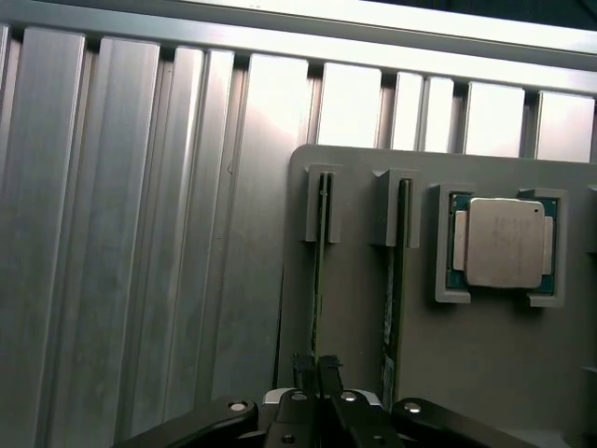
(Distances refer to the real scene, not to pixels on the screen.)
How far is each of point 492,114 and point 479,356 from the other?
12.9cm

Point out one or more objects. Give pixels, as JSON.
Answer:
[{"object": "ram", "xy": [318, 271]}]

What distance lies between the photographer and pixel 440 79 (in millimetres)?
199

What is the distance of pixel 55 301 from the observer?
0.189m

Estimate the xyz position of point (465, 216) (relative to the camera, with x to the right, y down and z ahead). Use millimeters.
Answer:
(82, -6, 178)

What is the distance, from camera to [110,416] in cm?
18.8

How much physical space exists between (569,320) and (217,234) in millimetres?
190

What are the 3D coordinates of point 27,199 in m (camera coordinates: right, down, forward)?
(-0.141, -0.015, 0.189)

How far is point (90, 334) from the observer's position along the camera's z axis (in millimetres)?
189

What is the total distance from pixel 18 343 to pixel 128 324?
0.057 m

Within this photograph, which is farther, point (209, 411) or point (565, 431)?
point (565, 431)

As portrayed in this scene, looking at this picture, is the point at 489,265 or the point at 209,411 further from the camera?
the point at 489,265

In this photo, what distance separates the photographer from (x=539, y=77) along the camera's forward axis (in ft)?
0.659

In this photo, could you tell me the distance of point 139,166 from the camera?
0.192 metres

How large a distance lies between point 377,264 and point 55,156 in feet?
0.580

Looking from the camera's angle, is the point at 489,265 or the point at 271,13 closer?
the point at 489,265

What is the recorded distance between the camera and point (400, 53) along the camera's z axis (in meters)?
0.198

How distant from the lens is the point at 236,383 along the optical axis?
189 mm
